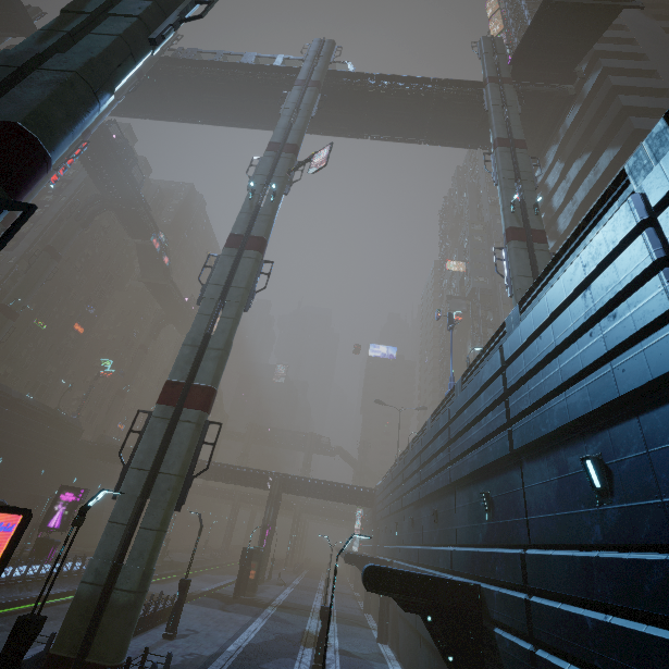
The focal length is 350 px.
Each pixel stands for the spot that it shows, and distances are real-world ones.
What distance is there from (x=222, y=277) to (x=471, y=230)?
53.3 m

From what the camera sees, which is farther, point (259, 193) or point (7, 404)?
point (7, 404)

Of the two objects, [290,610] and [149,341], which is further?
[149,341]

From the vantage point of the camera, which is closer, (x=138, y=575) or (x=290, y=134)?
(x=138, y=575)

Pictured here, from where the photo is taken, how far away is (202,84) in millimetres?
33879

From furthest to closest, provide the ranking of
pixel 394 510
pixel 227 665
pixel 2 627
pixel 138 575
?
1. pixel 394 510
2. pixel 2 627
3. pixel 227 665
4. pixel 138 575

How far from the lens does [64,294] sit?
170 ft

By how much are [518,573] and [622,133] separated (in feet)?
99.1

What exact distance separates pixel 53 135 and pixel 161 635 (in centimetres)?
2228

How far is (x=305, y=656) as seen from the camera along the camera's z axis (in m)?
18.2

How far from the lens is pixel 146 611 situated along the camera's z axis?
1745 cm

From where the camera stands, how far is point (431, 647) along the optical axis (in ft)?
49.7

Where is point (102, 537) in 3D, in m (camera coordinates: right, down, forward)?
(-8.00, 7.03, 11.85)

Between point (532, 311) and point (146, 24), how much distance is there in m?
12.0

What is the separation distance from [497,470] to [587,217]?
7761 mm

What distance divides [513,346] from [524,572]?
6.00 meters

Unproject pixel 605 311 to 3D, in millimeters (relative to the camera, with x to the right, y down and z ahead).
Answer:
(5470, -458, 7083)

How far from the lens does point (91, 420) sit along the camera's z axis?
199ft

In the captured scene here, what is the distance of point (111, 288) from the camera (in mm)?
63553

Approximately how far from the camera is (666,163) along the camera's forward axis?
601 centimetres

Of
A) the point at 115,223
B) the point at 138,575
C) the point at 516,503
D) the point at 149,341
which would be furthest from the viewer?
the point at 149,341

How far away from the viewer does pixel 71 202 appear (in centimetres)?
5117

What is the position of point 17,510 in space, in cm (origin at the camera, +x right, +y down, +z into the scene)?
(-744, 414, 806)
